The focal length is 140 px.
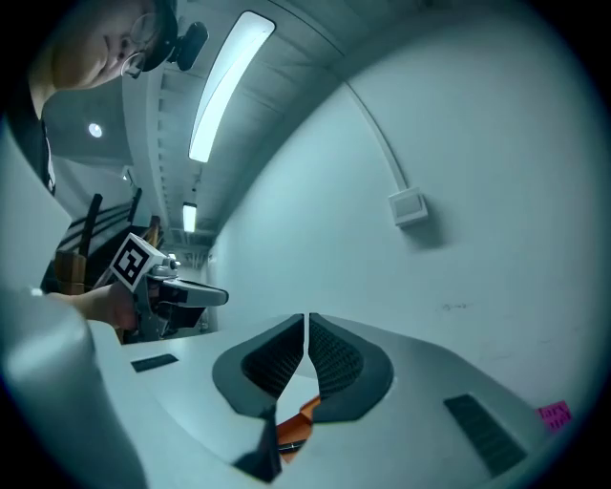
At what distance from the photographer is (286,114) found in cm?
104.1

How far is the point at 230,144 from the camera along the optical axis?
1.292 m

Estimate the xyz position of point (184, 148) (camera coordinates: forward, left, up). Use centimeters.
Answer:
(115.5, 134.5, 106.9)

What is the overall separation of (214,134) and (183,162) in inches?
38.49

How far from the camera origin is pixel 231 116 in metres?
0.991

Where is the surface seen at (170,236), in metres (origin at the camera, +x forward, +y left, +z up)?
(2.857, 3.391, 0.192)

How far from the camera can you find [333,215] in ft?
1.833

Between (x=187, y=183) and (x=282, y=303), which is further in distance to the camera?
(x=187, y=183)

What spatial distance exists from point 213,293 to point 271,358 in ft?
0.596

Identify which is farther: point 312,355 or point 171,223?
point 171,223

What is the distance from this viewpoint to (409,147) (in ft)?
1.125

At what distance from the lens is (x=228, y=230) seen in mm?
1948

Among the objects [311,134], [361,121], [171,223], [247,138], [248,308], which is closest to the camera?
[361,121]

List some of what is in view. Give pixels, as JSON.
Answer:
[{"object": "box", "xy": [304, 413]}]

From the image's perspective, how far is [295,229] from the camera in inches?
29.04

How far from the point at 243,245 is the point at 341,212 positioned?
1.101 meters

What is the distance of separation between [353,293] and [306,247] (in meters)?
0.293

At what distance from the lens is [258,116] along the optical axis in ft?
3.451
